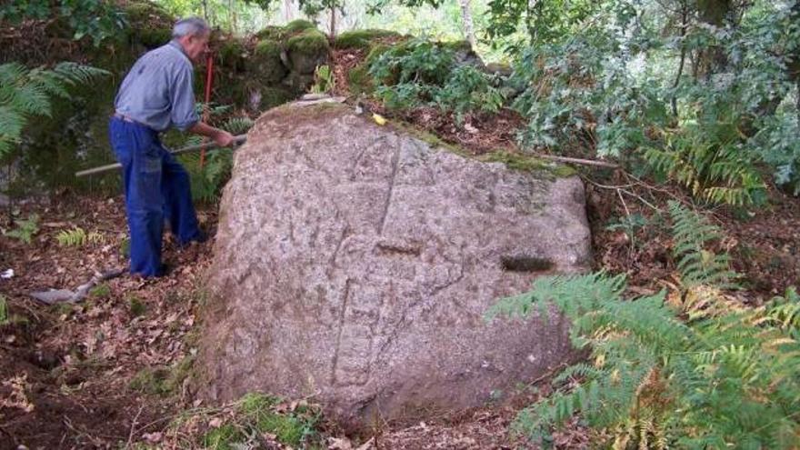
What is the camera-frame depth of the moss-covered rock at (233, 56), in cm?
771.5
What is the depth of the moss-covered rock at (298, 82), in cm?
769.9
